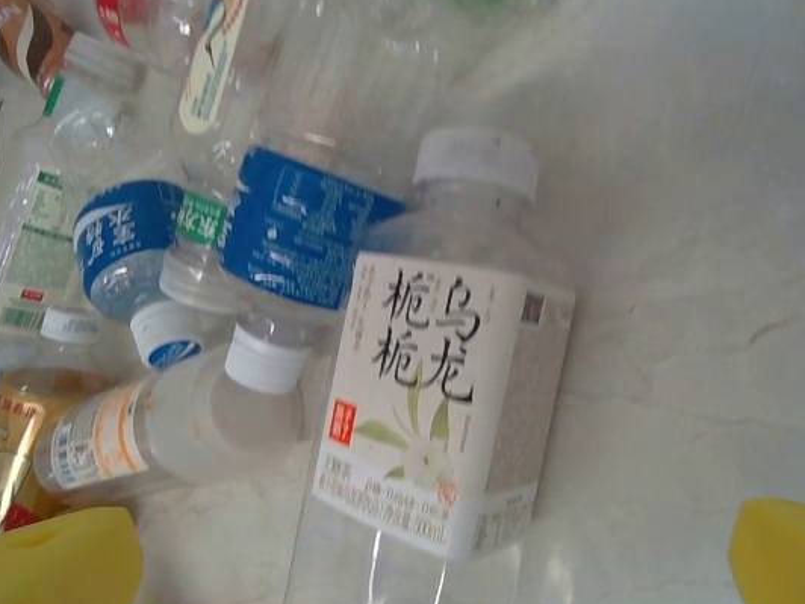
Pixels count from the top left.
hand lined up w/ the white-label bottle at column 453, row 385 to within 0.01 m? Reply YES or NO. NO
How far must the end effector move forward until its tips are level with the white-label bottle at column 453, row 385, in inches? Approximately 3 in
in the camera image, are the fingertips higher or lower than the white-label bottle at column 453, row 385 Lower
